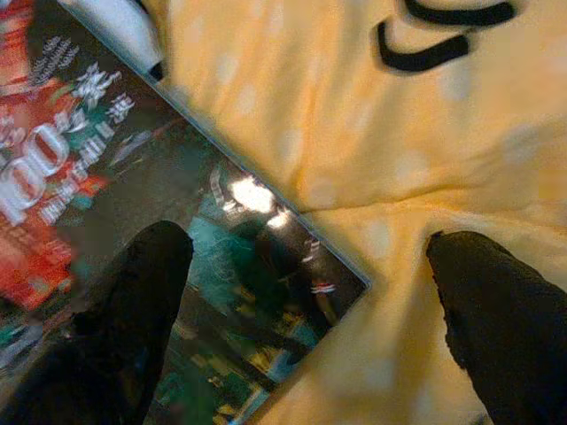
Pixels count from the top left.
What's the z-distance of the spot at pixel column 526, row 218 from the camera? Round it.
0.10 m

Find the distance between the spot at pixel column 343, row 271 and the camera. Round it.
0.12 m

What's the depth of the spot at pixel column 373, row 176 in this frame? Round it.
0.12 m

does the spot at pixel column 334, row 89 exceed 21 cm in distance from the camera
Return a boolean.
false

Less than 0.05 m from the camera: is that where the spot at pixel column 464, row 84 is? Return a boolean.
false

